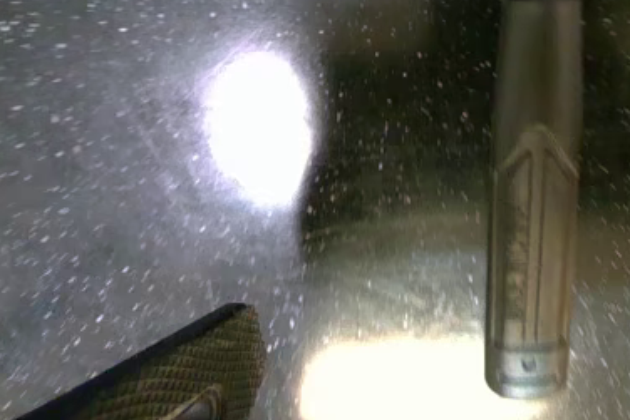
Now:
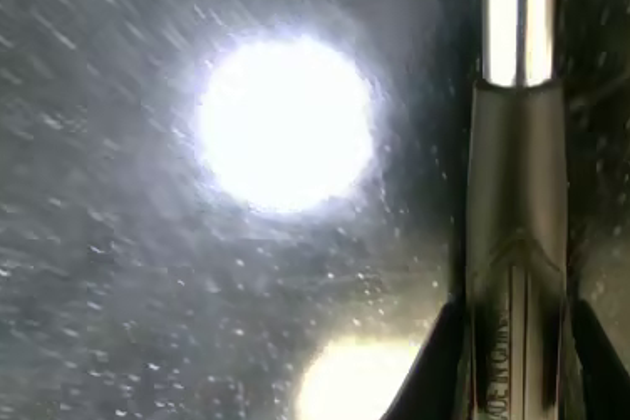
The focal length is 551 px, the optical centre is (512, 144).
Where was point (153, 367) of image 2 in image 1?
[126, 270]
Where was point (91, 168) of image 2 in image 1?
[50, 75]
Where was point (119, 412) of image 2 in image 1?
[100, 317]
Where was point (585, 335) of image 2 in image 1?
on the gripper
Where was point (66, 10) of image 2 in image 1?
out of view
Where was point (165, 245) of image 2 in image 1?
[125, 147]
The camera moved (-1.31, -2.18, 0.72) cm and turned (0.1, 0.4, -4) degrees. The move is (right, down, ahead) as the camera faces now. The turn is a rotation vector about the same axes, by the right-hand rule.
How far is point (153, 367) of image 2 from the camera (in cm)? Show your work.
In image 1: (126, 270)
Lens distortion: small
Without the rotation = (126, 270) rotated by (-0.1, -0.4, 4) degrees = (112, 244)
Shift in y = 244 − 367 = -123 px
Pixels from centre = 244 − 144 = 100 px
Depth = (focal length × move down − pixels from centre × move ahead) ÷ shift = (551 × (-2.18) − 100 × 0.72) ÷ (-123) = (-1201.18 − 72) ÷ (-123) = -1273.18 ÷ (-123) = 10.4 cm
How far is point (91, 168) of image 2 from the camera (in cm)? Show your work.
In image 1: (50, 75)
Lens distortion: small
Without the rotation = (50, 75) rotated by (-0.1, -0.4, 4) degrees = (49, 43)
Shift in y = 43 − 168 = -125 px
Pixels from centre = 43 − 144 = -101 px
Depth = (focal length × move down − pixels from centre × move ahead) ÷ shift = (551 × (-2.18) − (-101) × 0.72) ÷ (-125) = (-1201.18 − (-72.72)) ÷ (-125) = -1128.46 ÷ (-125) = 9.0 cm
